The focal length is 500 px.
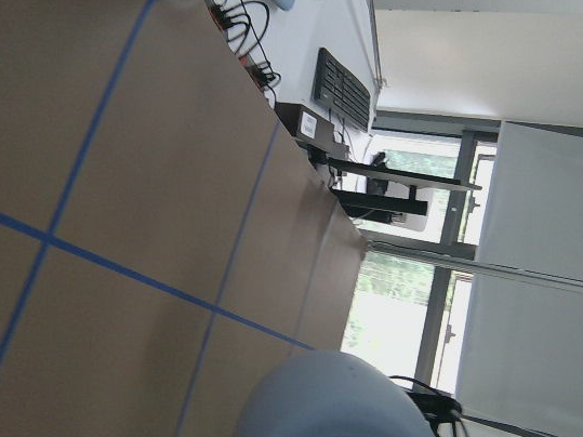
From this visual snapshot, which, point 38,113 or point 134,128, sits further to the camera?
point 134,128

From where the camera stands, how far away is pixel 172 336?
807 millimetres

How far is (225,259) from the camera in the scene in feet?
2.98

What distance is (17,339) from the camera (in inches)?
22.25

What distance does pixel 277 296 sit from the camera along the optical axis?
43.65 inches

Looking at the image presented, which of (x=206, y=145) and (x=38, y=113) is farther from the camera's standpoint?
(x=206, y=145)

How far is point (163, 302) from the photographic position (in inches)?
30.55

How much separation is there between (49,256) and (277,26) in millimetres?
722

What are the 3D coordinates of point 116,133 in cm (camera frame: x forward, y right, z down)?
(64.0, -22.2, -10.8)

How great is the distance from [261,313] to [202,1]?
24.01 inches

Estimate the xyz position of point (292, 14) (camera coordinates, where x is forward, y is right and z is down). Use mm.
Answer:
(1132, 3, -462)

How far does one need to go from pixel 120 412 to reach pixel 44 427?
0.421 feet

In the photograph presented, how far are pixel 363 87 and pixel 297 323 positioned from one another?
29.59 inches

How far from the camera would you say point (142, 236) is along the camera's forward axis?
0.71 m

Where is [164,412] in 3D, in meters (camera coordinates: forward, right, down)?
(0.818, -0.204, 0.314)

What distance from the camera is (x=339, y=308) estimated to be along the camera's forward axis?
1472mm

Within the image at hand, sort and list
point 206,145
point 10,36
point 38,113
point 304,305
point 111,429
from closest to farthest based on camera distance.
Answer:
point 10,36
point 38,113
point 111,429
point 206,145
point 304,305

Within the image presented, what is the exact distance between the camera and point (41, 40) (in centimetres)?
53.2

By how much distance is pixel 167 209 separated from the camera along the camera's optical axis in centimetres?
74.8

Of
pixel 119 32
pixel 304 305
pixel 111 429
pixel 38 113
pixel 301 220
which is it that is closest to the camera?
pixel 38 113

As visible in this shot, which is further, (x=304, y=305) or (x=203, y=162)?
(x=304, y=305)

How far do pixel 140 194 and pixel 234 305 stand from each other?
0.34 meters

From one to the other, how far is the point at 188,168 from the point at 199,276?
18.8 centimetres
